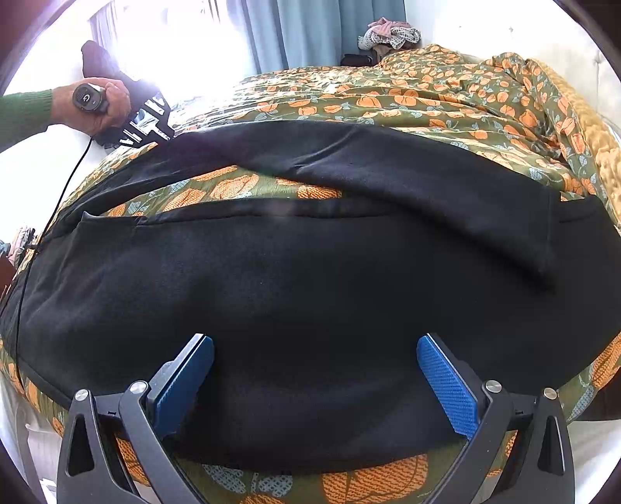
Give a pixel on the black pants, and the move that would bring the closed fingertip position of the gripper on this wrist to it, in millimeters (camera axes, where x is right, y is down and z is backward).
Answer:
(310, 295), offset (-3, -23, 19)

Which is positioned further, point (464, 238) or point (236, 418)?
point (464, 238)

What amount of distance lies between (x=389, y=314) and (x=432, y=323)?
0.068 ft

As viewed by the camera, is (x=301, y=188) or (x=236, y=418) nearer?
(x=236, y=418)

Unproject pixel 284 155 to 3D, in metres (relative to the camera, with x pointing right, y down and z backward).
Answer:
(-0.028, -0.105, -0.211)

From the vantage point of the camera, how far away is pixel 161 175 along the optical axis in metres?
0.247

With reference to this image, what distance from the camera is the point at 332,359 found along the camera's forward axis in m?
0.094

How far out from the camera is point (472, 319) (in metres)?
0.094

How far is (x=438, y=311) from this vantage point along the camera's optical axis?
9.9 cm

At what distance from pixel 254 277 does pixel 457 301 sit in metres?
0.102

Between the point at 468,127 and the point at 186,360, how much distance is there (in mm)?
431

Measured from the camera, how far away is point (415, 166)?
166mm

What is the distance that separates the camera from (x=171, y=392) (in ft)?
0.204

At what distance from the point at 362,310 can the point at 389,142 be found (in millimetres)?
160

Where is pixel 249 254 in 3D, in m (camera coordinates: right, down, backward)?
(-0.035, -0.006, -0.127)

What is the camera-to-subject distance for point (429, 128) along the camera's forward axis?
0.270 meters

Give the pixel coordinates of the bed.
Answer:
(446,97)

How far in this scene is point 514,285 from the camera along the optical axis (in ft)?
0.328

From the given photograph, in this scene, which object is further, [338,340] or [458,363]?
[338,340]
